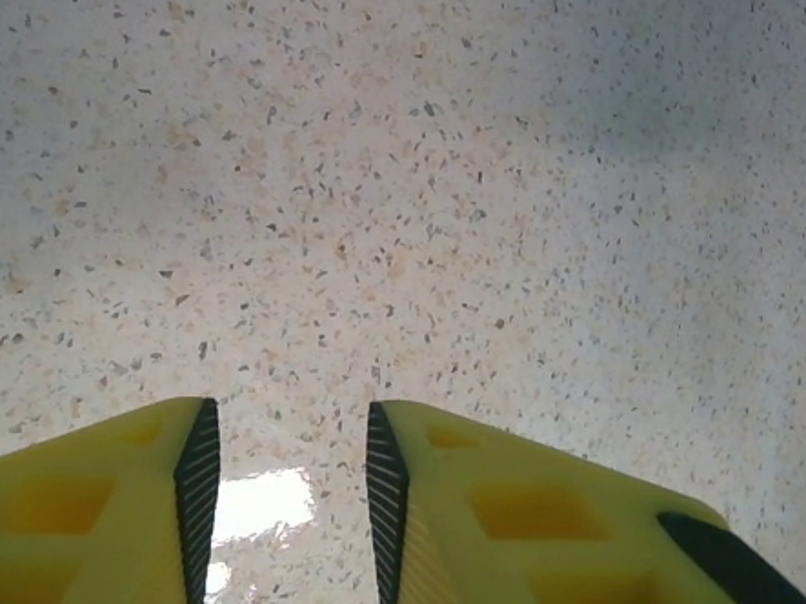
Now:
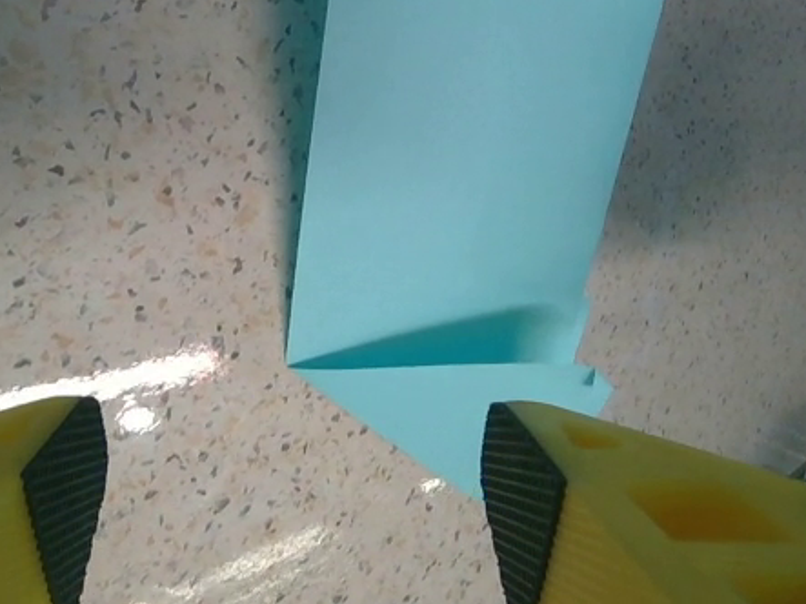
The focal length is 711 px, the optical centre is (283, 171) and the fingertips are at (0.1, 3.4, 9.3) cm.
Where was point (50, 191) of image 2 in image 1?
[267, 242]
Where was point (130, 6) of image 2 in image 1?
[320, 116]
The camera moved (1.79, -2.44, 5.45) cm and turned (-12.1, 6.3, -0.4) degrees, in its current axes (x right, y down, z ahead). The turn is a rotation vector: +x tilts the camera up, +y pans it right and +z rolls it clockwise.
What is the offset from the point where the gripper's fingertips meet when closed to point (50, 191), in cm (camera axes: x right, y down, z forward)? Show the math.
In image 1: (267, 242)
Lens distortion: small
Corrected for the turn = (267, 242) rotated by (12.1, -6.3, 0.4) degrees = (188, 91)
Disparity in x = 188 - 50 = 138 px
Pixels from centre = 188 - 283 = -95 px
Depth = (focal length × move right - pixels from centre × move ahead) / disparity = (711 × 1.79 - (-95) × 5.45) / 138 = (1272.69 - (-517.75)) / 138 = 1790.44 / 138 = 13.0 cm
Right of the camera = (x - centre x) × depth / focal length = (50 - 283) × 13.0 / 711 = -4.3 cm
Down from the camera = (y - centre y) × depth / focal length = (191 - 171) × 13.0 / 711 = 0.4 cm
Offset = (right, down, depth) - fingertips = (-4.3, 0.4, 13.0) - (0.1, 3.4, 9.3) = (-4.4, -3.0, 3.7) cm
Between the fingers? no
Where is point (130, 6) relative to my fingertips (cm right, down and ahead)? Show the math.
In image 1: (320, 116)
Lens distortion: small
Corrected for the turn = (320, 116) rotated by (12.1, -6.3, 0.4) degrees = (242, -40)
Disparity in x = 242 - 130 = 112 px
Pixels from centre = 242 - 283 = -41 px
Depth = (focal length × move right - pixels from centre × move ahead) / disparity = (711 × 1.79 - (-41) × 5.45) / 112 = (1272.69 - (-223.45)) / 112 = 1496.14 / 112 = 13.4 cm
Right of the camera = (x - centre x) × depth / focal length = (130 - 283) × 13.4 / 711 = -2.9 cm
Down from the camera = (y - centre y) × depth / focal length = (6 - 171) × 13.4 / 711 = -3.1 cm
Offset = (right, down, depth) - fingertips = (-2.9, -3.1, 13.4) - (0.1, 3.4, 9.3) = (-3.0, -6.5, 4.1) cm
Between the fingers? no
